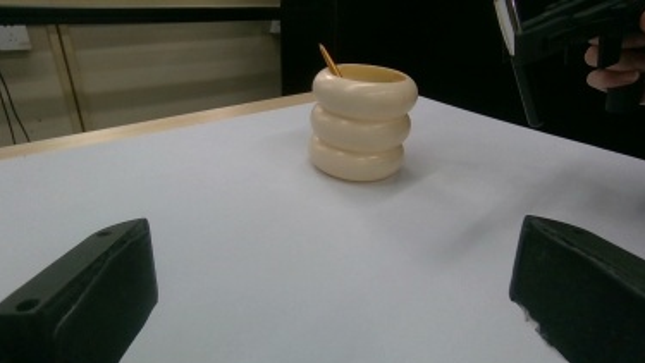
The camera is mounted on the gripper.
Input: Not the length, the width: how wide is the cream ribbed holder at (365,98) (cm)?
Output: 9.4 centimeters.
Input: Tell me how far into the scene the cream ribbed holder at (365,98) sits, measured from the camera. Measure in cm.
Output: 32.7 centimeters.
